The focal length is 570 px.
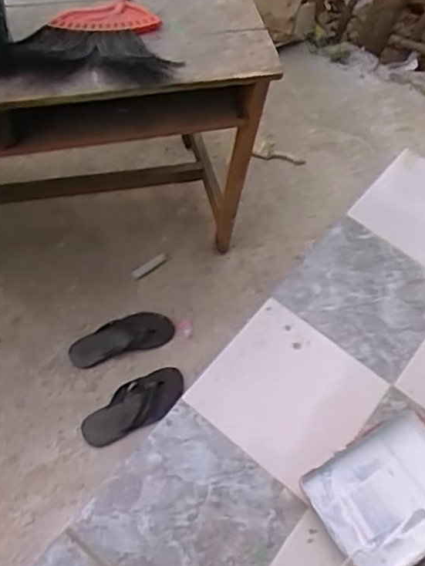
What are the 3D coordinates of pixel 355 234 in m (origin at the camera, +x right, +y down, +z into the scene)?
(0.431, -0.148, 1.757)

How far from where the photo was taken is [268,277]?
1749 mm

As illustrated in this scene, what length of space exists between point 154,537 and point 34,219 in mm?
944

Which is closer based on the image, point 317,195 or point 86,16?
point 86,16

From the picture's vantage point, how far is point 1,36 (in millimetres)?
1012

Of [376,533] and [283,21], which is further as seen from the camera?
[283,21]

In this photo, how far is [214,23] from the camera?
4.045 feet

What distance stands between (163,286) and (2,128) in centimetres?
70.8

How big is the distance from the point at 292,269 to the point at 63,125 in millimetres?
838

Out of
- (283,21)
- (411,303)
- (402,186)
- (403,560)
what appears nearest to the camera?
(403,560)

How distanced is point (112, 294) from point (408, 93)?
135.4cm

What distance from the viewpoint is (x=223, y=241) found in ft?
5.64

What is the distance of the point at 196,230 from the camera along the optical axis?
1.80 meters

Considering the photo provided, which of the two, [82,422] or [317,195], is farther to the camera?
[317,195]

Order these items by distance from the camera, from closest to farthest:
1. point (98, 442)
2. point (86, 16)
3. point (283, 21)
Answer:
1. point (86, 16)
2. point (98, 442)
3. point (283, 21)

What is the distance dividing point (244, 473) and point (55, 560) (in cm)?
46.9

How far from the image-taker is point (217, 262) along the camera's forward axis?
69.23 inches

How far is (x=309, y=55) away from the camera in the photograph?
87.88 inches

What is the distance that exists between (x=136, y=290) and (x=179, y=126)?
1.891 feet

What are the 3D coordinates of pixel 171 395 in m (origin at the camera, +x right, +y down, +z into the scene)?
(-0.106, 0.291, 1.479)

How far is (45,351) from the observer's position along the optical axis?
5.094ft

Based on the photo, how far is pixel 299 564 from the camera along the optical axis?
130.0 centimetres

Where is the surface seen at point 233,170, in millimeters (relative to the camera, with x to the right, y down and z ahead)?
(50, -276, 1402)
